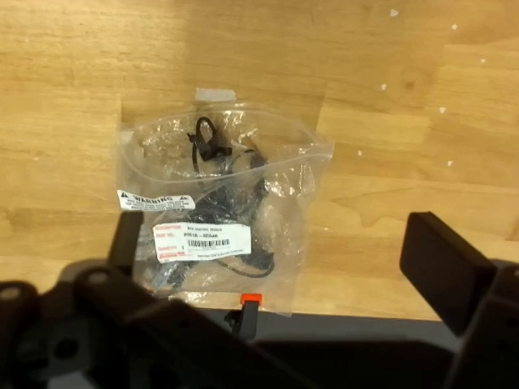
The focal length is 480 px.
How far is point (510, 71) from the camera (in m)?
0.475
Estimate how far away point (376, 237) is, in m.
0.584
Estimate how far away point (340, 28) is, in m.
0.452
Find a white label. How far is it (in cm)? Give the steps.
Location: (202, 241)
Edge pixels: (154, 243), (251, 239)
Size in pixels = √((251 − 154)² + (243 − 239)²) = 97 px
Real size ≈ 11.5 cm
Distance = focal length × real size ÷ size in pixels = 480 × 11.5 ÷ 97 = 56.9 cm
